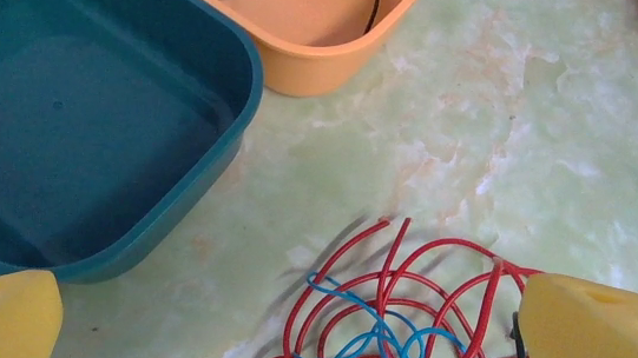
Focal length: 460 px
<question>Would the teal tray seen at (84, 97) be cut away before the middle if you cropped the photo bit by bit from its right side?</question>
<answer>No</answer>
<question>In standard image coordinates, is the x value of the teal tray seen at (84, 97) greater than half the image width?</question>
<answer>No</answer>
